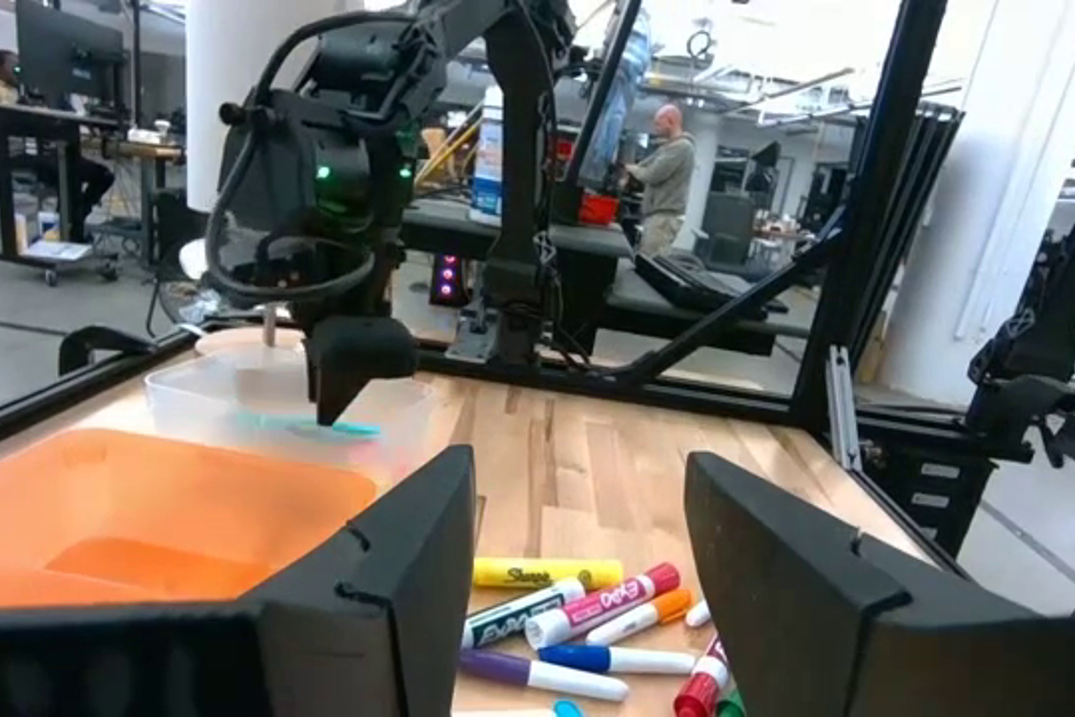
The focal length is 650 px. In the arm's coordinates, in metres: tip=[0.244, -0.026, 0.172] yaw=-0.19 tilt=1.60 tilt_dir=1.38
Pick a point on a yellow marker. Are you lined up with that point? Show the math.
Yellow marker: at (498, 570)
Going straight down, the gripper lands: below the image
Gap right in the image ≈ -0.002 m
Gap up in the image ≈ 0.222 m
Image right, in the arm's axes = (cos(yaw), sin(yaw)) = (cos(-0.19), sin(-0.19)) = (0.982, -0.189)
Image up, in the arm's axes = (-sin(yaw), cos(yaw)) = (0.189, 0.982)
Move = gap right × image right + gap up × image up = -0.002 × (0.982, -0.189) + 0.222 × (0.189, 0.982) = (0.040, 0.218) m
New position = tip + move = (0.244, -0.026) + (0.040, 0.218) = (0.284, 0.192) m
Distance to move = √(0.040² + 0.218²) = 0.222 m
Lined up (within 0.02 m)? 0.222 ≥ 0.02, so no
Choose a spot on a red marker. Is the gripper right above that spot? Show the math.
Red marker: at (560, 624)
Going straight down, the gripper lands: below the image
Gap right in the image ≈ 0.032 m
Gap up in the image ≈ 0.178 m
Image right, in the arm's axes = (cos(yaw), sin(yaw)) = (cos(-0.19), sin(-0.19)) = (0.982, -0.189)
Image up, in the arm's axes = (-sin(yaw), cos(yaw)) = (0.189, 0.982)
Move = gap right × image right + gap up × image up = 0.032 × (0.982, -0.189) + 0.178 × (0.189, 0.982) = (0.065, 0.169) m
New position = tip + move = (0.244, -0.026) + (0.065, 0.169) = (0.309, 0.143) m
Distance to move = √(0.065² + 0.169²) = 0.181 m
Lined up (within 0.02 m)? 0.181 ≥ 0.02, so no
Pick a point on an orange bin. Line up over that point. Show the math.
Orange bin: at (114, 516)
Going straight down, the gripper lands: below the image
Gap right in the image ≈ -0.237 m
Gap up in the image ≈ 0.242 m
Image right, in the arm's axes = (cos(yaw), sin(yaw)) = (cos(-0.19), sin(-0.19)) = (0.982, -0.189)
Image up, in the arm's axes = (-sin(yaw), cos(yaw)) = (0.189, 0.982)
Move = gap right × image right + gap up × image up = -0.237 × (0.982, -0.189) + 0.242 × (0.189, 0.982) = (-0.187, 0.282) m
New position = tip + move = (0.244, -0.026) + (-0.187, 0.282) = (0.057, 0.256) m
Distance to move = √((-0.187)² + 0.282²) = 0.338 m
Lined up already (within 0.02 m)? 0.338 ≥ 0.02, so no
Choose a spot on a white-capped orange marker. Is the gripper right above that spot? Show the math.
White-capped orange marker: at (667, 606)
Going straight down, the gripper lands: below the image
Gap right in the image ≈ 0.096 m
Gap up in the image ≈ 0.210 m
Image right, in the arm's axes = (cos(yaw), sin(yaw)) = (cos(-0.19), sin(-0.19)) = (0.982, -0.189)
Image up, in the arm's axes = (-sin(yaw), cos(yaw)) = (0.189, 0.982)
Move = gap right × image right + gap up × image up = 0.096 × (0.982, -0.189) + 0.210 × (0.189, 0.982) = (0.134, 0.188) m
New position = tip + move = (0.244, -0.026) + (0.134, 0.188) = (0.378, 0.162) m
Distance to move = √(0.134² + 0.188²) = 0.231 m
Lined up (within 0.02 m)? 0.231 ≥ 0.02, so no
